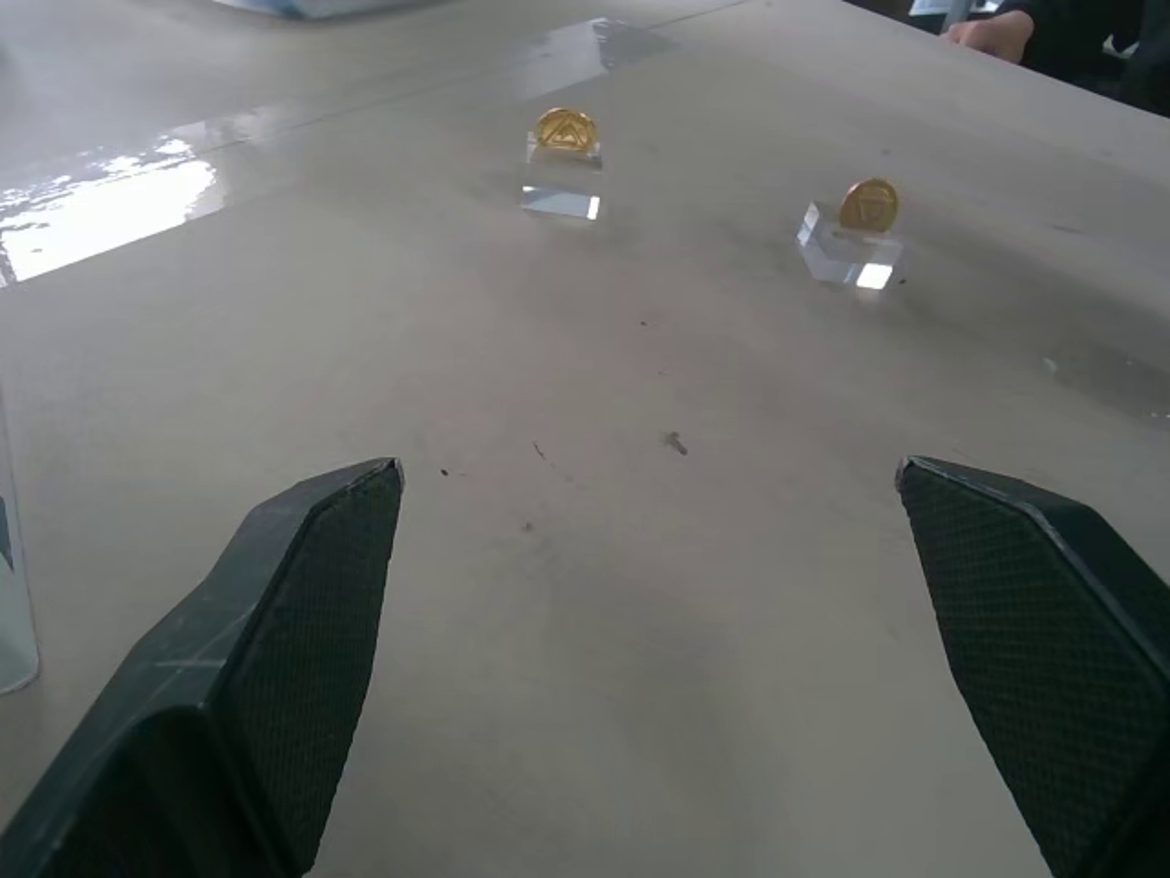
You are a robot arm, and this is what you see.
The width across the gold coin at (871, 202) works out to 2.1 cm.
